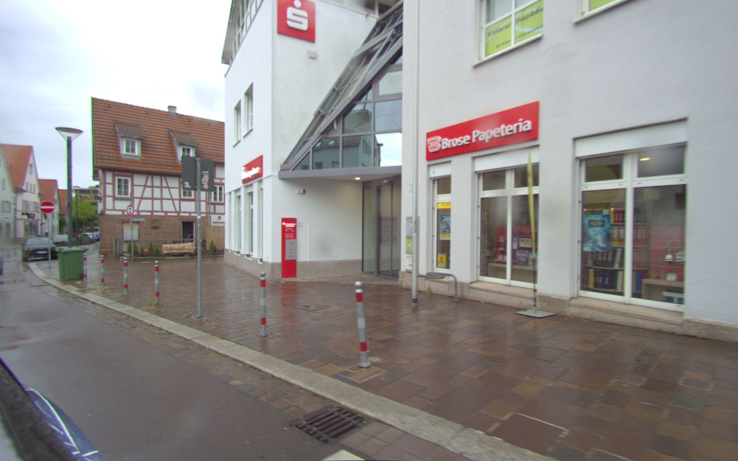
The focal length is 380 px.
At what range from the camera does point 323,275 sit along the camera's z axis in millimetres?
12292

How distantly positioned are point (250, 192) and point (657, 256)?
12483 millimetres

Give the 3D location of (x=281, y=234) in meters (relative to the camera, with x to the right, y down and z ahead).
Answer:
(-2.49, 0.16, 11.61)

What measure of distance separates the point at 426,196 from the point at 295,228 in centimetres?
444

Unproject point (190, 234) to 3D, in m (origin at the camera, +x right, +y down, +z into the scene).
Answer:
(-13.47, 0.39, 29.90)

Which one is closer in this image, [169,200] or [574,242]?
[574,242]

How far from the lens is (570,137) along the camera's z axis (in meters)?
6.37

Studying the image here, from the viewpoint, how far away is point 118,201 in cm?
2447

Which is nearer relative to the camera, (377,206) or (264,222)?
(264,222)

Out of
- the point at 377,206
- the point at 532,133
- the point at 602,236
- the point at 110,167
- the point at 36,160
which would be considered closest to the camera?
the point at 602,236

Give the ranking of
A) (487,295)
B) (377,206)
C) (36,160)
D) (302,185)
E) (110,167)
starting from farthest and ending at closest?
1. (36,160)
2. (110,167)
3. (377,206)
4. (302,185)
5. (487,295)

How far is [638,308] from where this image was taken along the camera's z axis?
18.8 feet

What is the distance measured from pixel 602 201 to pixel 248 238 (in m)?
12.0

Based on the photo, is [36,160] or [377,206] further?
[36,160]

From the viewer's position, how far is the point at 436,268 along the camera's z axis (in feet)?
30.8

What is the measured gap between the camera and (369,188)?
13.1m

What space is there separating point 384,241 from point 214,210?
2031 cm

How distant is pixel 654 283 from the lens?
19.6 feet

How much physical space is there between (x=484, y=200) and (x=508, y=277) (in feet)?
5.65

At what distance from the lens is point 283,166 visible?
1159cm

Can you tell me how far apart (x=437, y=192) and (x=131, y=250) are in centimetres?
2088

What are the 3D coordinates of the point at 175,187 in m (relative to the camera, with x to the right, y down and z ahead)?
(-13.09, -2.80, 26.68)

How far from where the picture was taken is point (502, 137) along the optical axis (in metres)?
7.47
